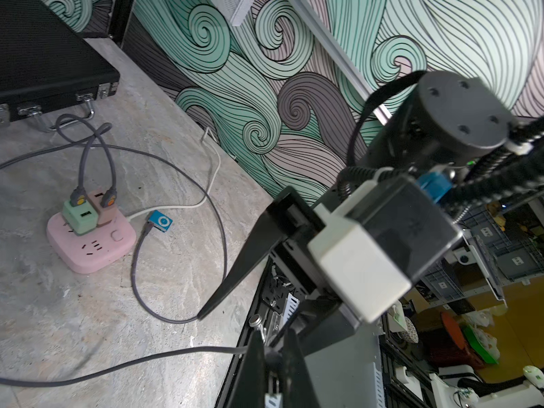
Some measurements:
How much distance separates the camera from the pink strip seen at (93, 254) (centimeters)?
Approx. 35.1 centimeters
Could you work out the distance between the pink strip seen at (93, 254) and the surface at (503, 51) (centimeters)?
Approx. 90.7 centimeters
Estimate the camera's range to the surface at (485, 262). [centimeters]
Approx. 59.3 centimeters
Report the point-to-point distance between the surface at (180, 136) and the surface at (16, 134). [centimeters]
Approx. 31.7 centimeters
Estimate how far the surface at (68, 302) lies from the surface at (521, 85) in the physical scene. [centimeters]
Approx. 98.9 centimeters
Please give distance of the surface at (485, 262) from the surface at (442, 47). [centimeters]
Approx. 51.8 centimeters
